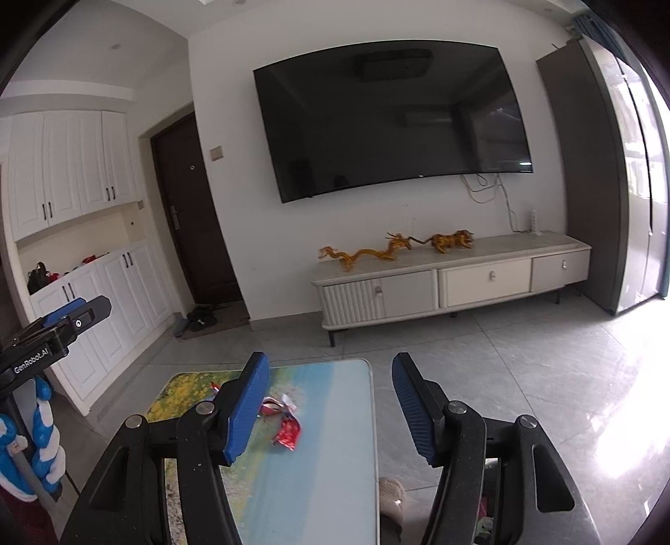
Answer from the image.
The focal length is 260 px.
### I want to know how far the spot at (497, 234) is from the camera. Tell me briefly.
About 137 centimetres from the camera.

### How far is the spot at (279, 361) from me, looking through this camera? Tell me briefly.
It's 143 centimetres away.

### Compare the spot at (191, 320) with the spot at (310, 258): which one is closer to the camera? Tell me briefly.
Pretty sure it's the spot at (310, 258).

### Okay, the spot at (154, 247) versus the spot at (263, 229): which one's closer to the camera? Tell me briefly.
The spot at (263, 229), I think.

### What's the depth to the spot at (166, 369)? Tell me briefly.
About 157 centimetres from the camera.

